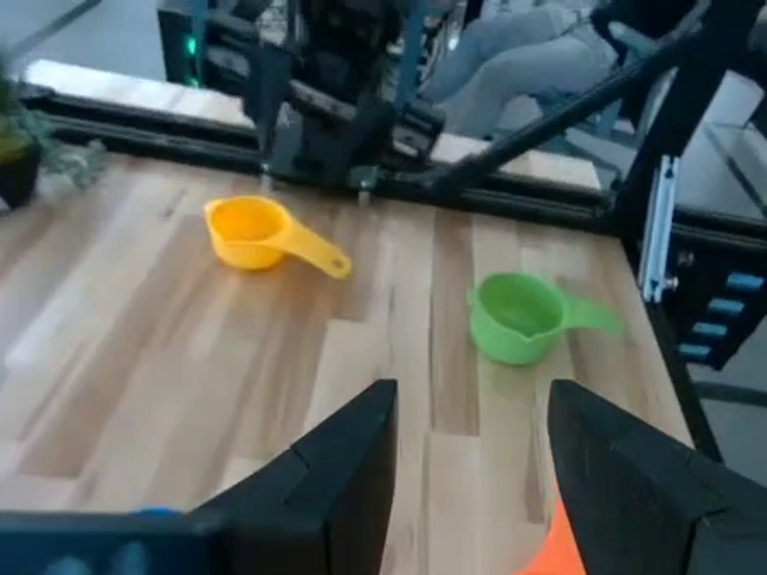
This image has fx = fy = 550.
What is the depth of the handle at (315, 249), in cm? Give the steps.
Real size ~ 6.7 cm
Opposite edges: (283, 233), (351, 267)
Size in pixels = sqrt((351 - 283)**2 + (267 - 233)**2) = 76 px
Distance = focal length * real size / size in pixels = 550 * 6.7 / 76 = 48.5 cm
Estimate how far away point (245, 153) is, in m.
0.622
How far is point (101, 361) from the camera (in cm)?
41.2
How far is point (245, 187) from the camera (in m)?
0.604
